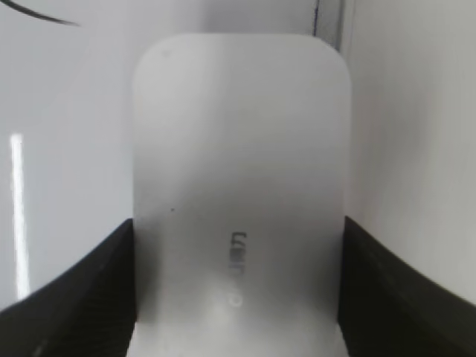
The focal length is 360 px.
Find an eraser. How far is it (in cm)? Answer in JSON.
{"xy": [238, 149], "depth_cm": 10.3}
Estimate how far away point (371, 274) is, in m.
0.087
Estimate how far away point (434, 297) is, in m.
0.075
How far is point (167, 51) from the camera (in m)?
0.100
